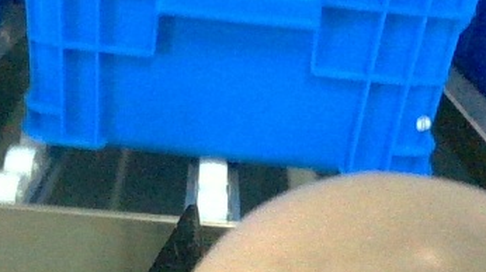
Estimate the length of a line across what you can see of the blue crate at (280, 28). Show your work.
True span ≈ 28.8 cm
Edge pixels: (27, 5), (453, 44)
Apparent span = √((453 - 27)² + (44 - 5)²) = 428 px
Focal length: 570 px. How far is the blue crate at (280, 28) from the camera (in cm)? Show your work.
Distance = focal length · true span / apparent span = 570 · 28.8 / 428 = 38.4 cm
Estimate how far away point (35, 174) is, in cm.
43.0
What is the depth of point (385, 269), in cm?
7.6
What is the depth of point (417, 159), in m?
0.413
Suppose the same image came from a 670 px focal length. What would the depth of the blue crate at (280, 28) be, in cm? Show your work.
Distance = focal length · true span / apparent span = 670 · 28.8 / 428 = 45.1 cm
